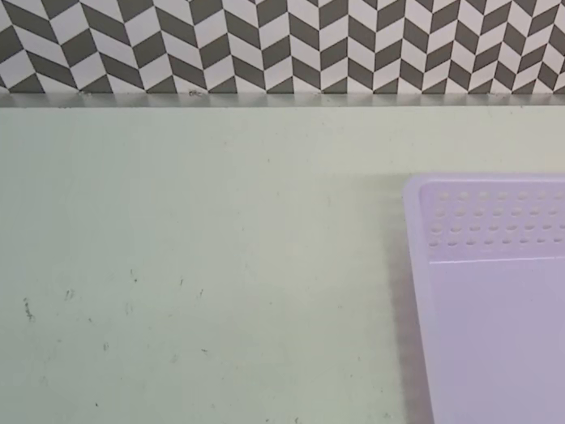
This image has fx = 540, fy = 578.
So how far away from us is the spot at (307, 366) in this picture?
37.2 centimeters
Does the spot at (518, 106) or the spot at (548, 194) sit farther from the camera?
the spot at (518, 106)
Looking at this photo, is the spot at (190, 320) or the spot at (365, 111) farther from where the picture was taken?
the spot at (365, 111)
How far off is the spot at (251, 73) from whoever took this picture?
54.3 centimeters
